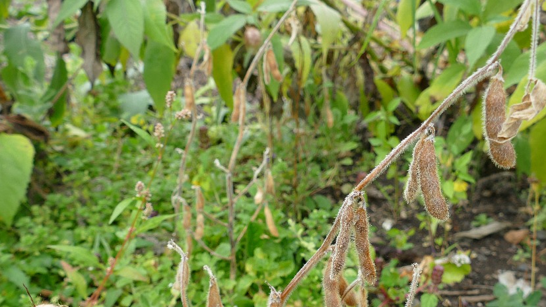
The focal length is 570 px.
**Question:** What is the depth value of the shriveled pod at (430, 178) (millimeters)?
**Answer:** 283 millimeters.

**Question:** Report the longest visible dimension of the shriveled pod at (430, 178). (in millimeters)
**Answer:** 42 millimeters.

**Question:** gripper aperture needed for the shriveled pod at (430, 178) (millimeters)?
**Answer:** 10 millimeters.

